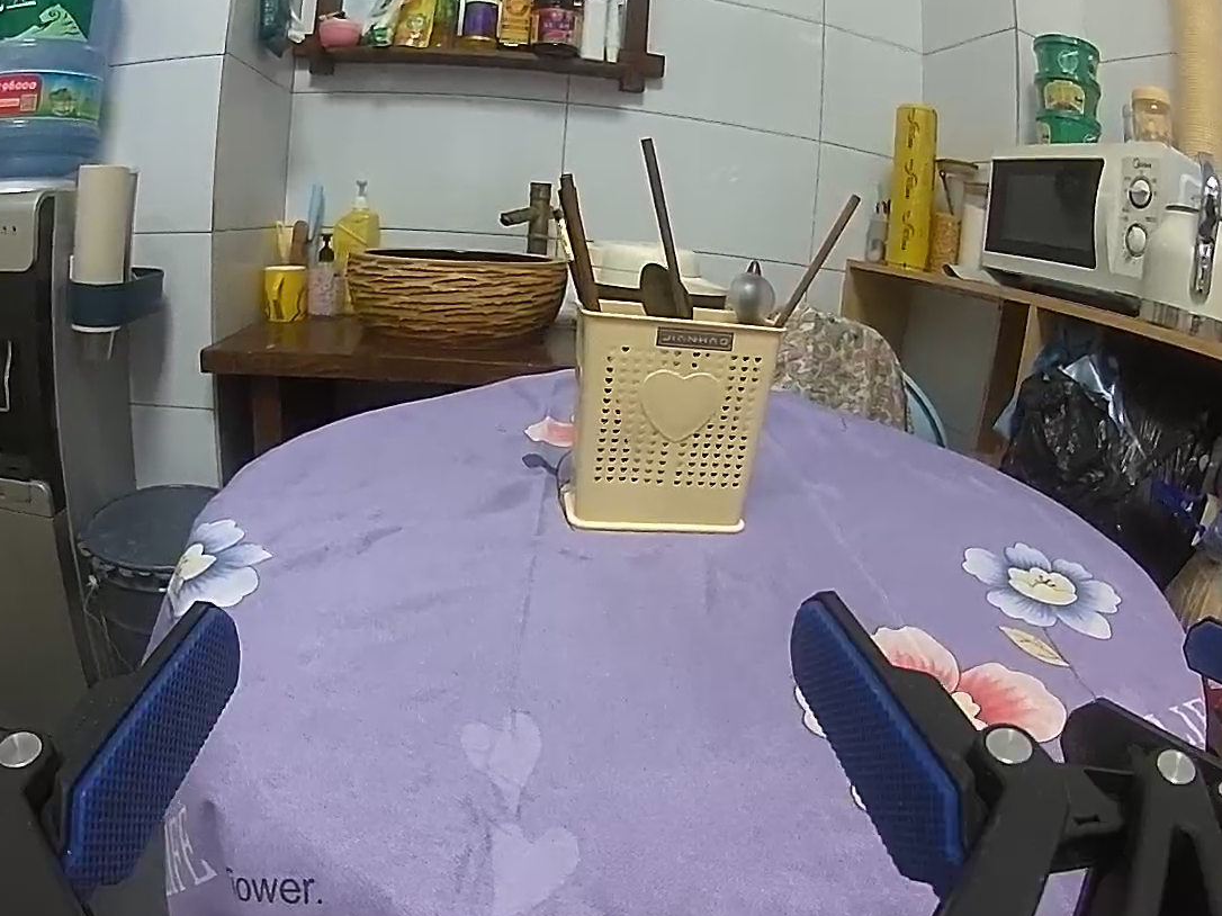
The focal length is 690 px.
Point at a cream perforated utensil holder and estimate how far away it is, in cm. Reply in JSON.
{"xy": [672, 400], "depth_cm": 45.9}
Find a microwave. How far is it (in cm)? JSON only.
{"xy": [1072, 212], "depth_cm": 83.0}
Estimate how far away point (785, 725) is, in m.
0.284
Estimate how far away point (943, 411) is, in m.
1.337
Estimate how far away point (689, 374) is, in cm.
45.4
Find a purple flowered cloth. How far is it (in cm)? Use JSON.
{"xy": [515, 826], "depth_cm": 22.6}
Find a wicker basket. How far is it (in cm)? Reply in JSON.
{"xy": [466, 298], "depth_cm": 104.2}
